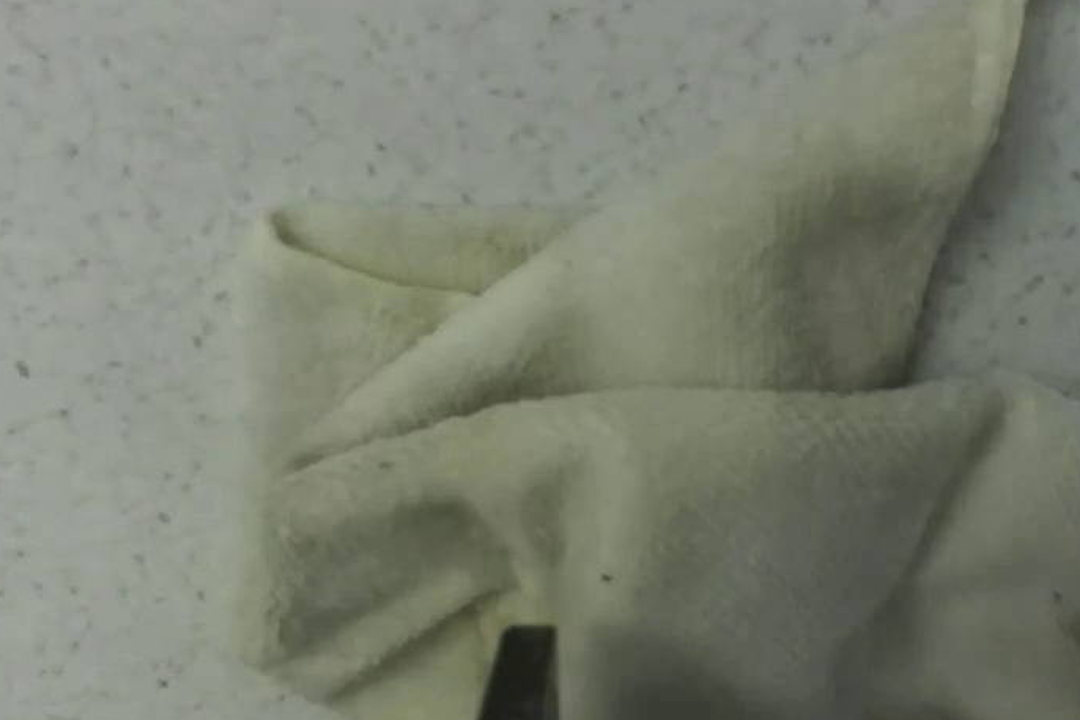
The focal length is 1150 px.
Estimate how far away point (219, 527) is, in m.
0.22
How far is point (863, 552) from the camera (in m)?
0.19
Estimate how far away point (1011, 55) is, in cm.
16.8
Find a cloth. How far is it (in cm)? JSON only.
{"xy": [868, 572], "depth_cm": 19.1}
